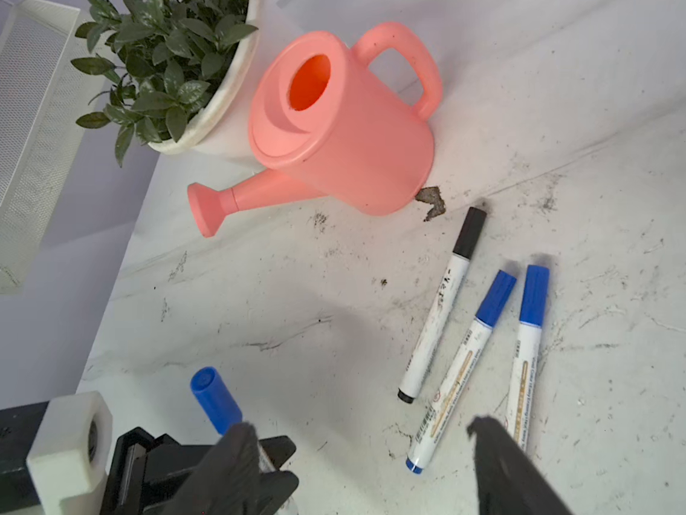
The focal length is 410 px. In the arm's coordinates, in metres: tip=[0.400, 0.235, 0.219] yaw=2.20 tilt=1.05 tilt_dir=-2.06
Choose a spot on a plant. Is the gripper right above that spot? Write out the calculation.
Plant: at (182, 28)
Spot straight below the gripper: (559, 418)
Gap right in the picture ≈ -0.160 m
Gap up in the picture ≈ 0.234 m
Picture right, in the arm's axes = (cos(yaw), sin(yaw)) = (cos(2.20), sin(2.20)) = (-0.589, 0.808)
Picture up, in the arm's axes = (-sin(yaw), cos(yaw)) = (-0.808, -0.589)
Move = gap right · picture right + gap up · picture up = -0.160 · (-0.589, 0.808) + 0.234 · (-0.808, -0.589) = (-0.095, -0.267) m
Goal = tip + move = (0.400, 0.235) + (-0.095, -0.267) = (0.305, -0.032) m
Distance to move = √((-0.095)² + (-0.267)²) = 0.283 m
Lined up (within 0.02 m)? 0.283 ≥ 0.02, so no
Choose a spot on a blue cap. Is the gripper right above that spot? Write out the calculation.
Blue cap: at (489, 313)
Spot straight below the gripper: (559, 418)
Gap right in the picture ≈ -0.029 m
Gap up in the picture ≈ 0.059 m
Picture right, in the arm's axes = (cos(yaw), sin(yaw)) = (cos(2.20), sin(2.20)) = (-0.589, 0.808)
Picture up, in the arm's axes = (-sin(yaw), cos(yaw)) = (-0.808, -0.589)
Move = gap right · picture right + gap up · picture up = -0.029 · (-0.589, 0.808) + 0.059 · (-0.808, -0.589) = (-0.031, -0.058) m
Goal = tip + move = (0.400, 0.235) + (-0.031, -0.058) = (0.369, 0.177) m
Distance to move = √((-0.031)² + (-0.058)²) = 0.066 m
Lined up (within 0.02 m)? 0.066 ≥ 0.02, so no
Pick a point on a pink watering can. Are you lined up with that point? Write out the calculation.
Pink watering can: at (339, 139)
Spot straight below the gripper: (559, 418)
Gap right in the picture ≈ -0.076 m
Gap up in the picture ≈ 0.153 m
Picture right, in the arm's axes = (cos(yaw), sin(yaw)) = (cos(2.20), sin(2.20)) = (-0.589, 0.808)
Picture up, in the arm's axes = (-sin(yaw), cos(yaw)) = (-0.808, -0.589)
Move = gap right · picture right + gap up · picture up = -0.076 · (-0.589, 0.808) + 0.153 · (-0.808, -0.589) = (-0.079, -0.152) m
Goal = tip + move = (0.400, 0.235) + (-0.079, -0.152) = (0.321, 0.083) m
Distance to move = √((-0.079)² + (-0.152)²) = 0.171 m
Lined up (within 0.02 m)? 0.171 ≥ 0.02, so no
